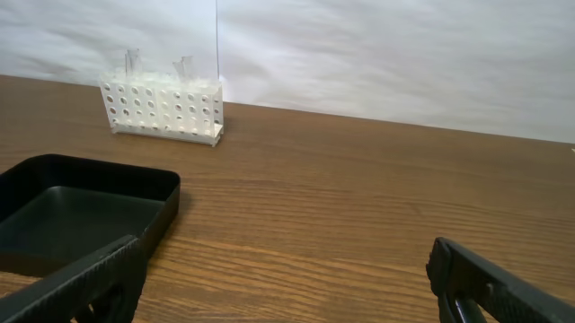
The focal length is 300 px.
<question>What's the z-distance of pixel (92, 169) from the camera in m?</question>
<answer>It's 0.350 meters away.</answer>
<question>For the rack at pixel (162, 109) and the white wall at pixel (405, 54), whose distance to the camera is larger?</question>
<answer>The white wall sits farther back.</answer>
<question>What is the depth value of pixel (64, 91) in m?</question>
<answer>0.623 meters.</answer>
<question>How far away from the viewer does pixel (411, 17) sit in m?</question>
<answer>Somewhere near 0.525 meters.</answer>
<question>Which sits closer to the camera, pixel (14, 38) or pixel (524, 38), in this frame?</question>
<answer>Pixel (524, 38) is in front.</answer>
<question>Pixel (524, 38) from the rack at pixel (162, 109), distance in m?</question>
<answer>0.647 meters</answer>
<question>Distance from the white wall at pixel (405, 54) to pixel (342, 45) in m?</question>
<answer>About 0.122 meters apart.</answer>
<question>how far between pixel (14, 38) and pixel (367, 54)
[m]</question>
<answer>Just about 0.728 meters.</answer>
